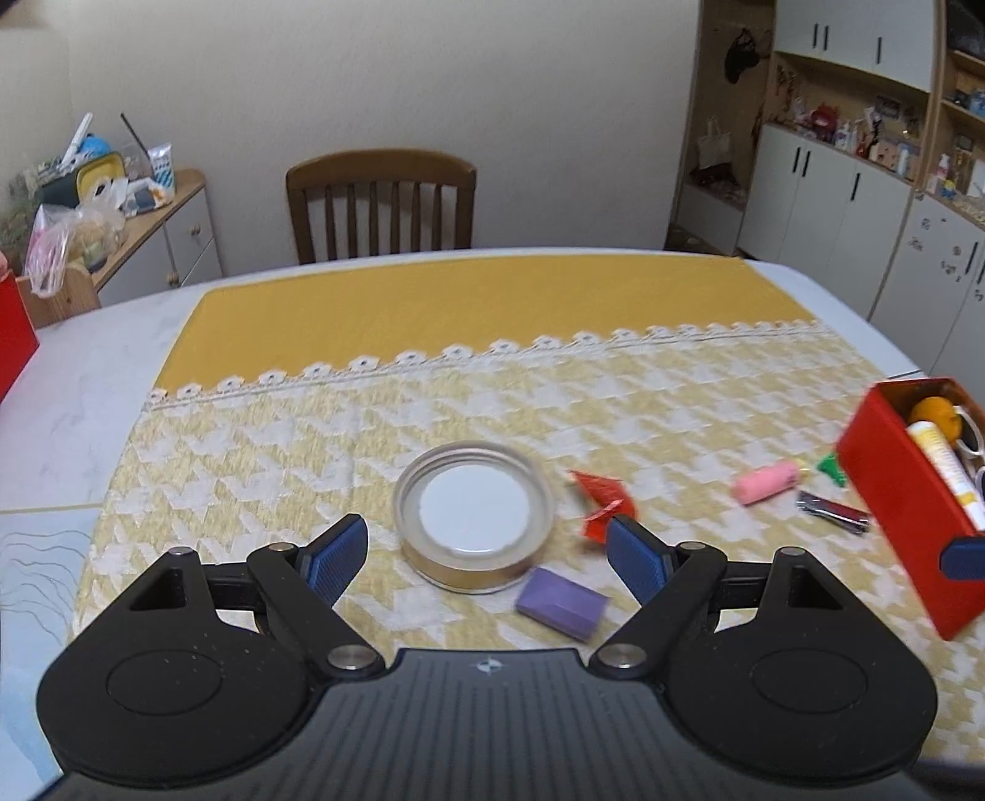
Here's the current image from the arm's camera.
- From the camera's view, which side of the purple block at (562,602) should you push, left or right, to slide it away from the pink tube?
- Right
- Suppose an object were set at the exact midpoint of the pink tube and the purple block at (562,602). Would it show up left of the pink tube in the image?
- Yes
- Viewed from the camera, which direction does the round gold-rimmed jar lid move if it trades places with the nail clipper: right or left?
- Right
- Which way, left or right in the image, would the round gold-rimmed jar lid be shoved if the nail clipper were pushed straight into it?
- Left
